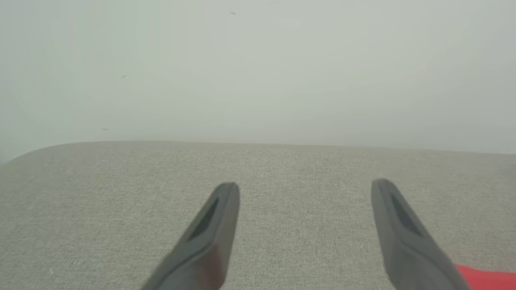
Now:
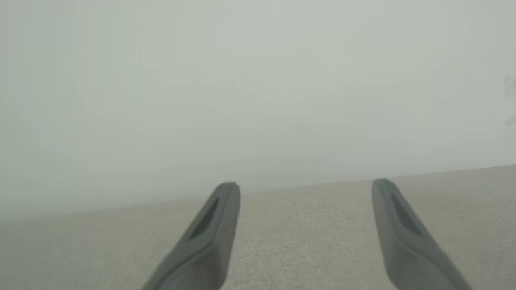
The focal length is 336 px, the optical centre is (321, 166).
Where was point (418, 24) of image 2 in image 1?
out of view
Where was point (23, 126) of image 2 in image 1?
[195, 72]
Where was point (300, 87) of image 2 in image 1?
[421, 60]
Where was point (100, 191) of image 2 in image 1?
[241, 133]
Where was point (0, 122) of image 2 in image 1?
[179, 67]
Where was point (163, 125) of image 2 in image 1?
[299, 83]
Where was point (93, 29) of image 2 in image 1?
out of view
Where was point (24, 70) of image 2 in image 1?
[203, 27]
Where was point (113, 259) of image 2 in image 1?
[274, 175]
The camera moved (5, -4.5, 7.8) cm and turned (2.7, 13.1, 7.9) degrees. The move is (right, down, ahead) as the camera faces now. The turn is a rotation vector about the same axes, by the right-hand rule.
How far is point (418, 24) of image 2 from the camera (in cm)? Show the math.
Same point in image 1: out of view, so can't triangulate
Estimated depth ≈ 60.3 cm
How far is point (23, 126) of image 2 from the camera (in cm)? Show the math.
Same point in image 1: (195, 72)
Lens distortion: too large to triangulate
Estimated depth ≈ 48.0 cm
